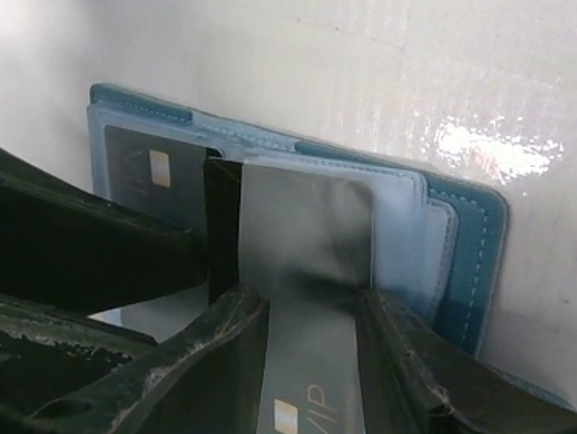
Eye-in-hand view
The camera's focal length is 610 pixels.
### Which sits further from the lens, the spot at pixel (529, 113) or the spot at pixel (242, 107)? Use a full sentence.
Between the spot at pixel (242, 107) and the spot at pixel (529, 113), the object deeper in the scene is the spot at pixel (242, 107).

### How far does the spot at pixel (170, 132) lie from the point of view of this shot? Use a full sentence.
Relative to the camera, the spot at pixel (170, 132) sits at a depth of 18.6 cm.

### Kindly provide the distance between the spot at pixel (529, 113) and the spot at pixel (170, 132). Use a full sentence.
distance from the spot at pixel (529, 113) to the spot at pixel (170, 132) is roughly 10.8 cm

### Kindly provide the distance between the spot at pixel (242, 107) and the spot at pixel (144, 125). Use a full sentence.
The distance from the spot at pixel (242, 107) to the spot at pixel (144, 125) is 3.9 cm.

### Which is farther away in this picture, the spot at pixel (357, 107) or the spot at pixel (184, 132)? Use a full sentence.
Between the spot at pixel (184, 132) and the spot at pixel (357, 107), the one that lies farther from the camera is the spot at pixel (184, 132).

### Q: distance between the spot at pixel (184, 132) and the spot at pixel (357, 107)? Use a full sentence.
A string stretched from the spot at pixel (184, 132) to the spot at pixel (357, 107) would measure 6.0 cm.

### How far off is the spot at pixel (26, 318) from whoever took this picture? Use a full sentence.
Relative to the camera, the spot at pixel (26, 318) sits at a depth of 13.9 cm.

### please estimate depth for the spot at pixel (144, 125)
Use a full sentence.
The distance from the camera to the spot at pixel (144, 125) is 19.4 cm.

